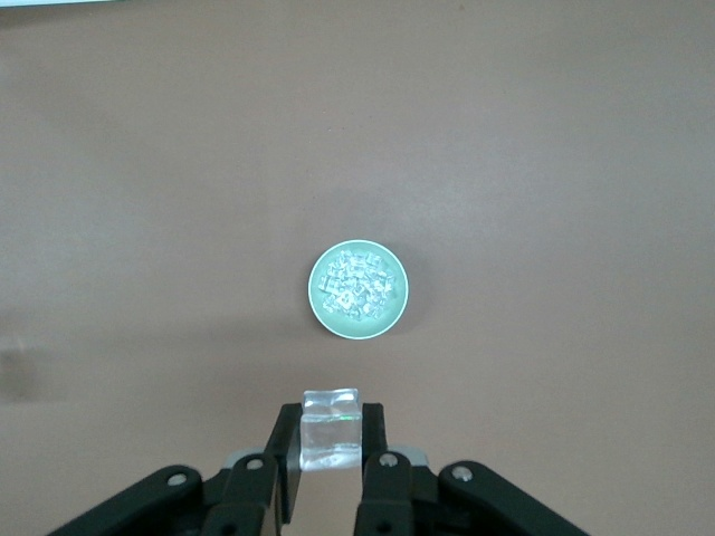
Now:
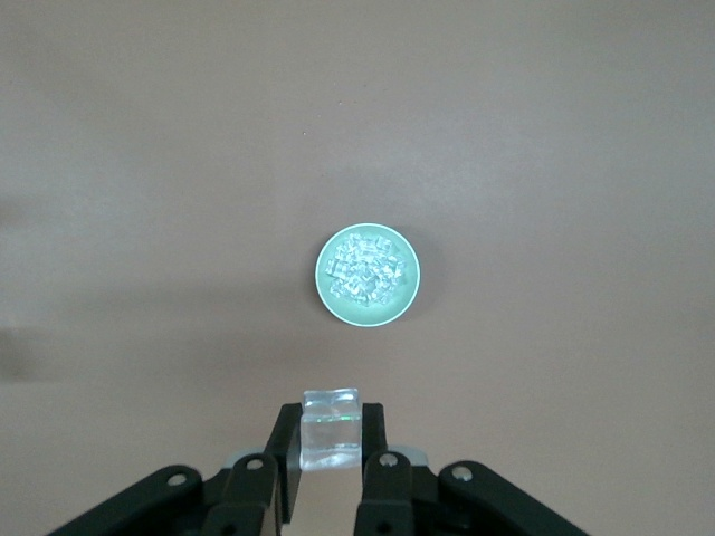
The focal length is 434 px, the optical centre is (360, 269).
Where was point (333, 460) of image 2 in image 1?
moved
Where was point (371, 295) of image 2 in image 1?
[363, 309]
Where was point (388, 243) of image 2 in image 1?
[377, 259]
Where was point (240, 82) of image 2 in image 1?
[236, 112]
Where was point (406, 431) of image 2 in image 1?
[401, 444]
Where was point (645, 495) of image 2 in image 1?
[643, 504]
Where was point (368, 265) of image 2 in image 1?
[358, 280]
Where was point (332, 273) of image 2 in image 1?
[324, 288]
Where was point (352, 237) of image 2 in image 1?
[343, 254]
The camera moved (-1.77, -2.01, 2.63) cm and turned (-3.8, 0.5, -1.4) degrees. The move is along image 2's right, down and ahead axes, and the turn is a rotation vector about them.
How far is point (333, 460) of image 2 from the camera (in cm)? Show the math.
In image 1: it moved, so can't triangulate
Estimated depth ≈ 15.3 cm
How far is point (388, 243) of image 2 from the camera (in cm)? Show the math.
In image 1: (377, 259)
Lens distortion: small
Without the rotation = (377, 259) rotated by (3.8, -0.5, 1.4) degrees = (374, 230)
Disparity in x = 374 - 388 = -14 px
Pixels from centre = 374 - 360 = 14 px
Depth = (focal length * move right - pixels from centre * move ahead) / disparity = (434 * (-1.77) - 14 * 2.63) / (-14) = (-768.18 - 36.82) / (-14) = -805 / (-14) = 57.5 cm
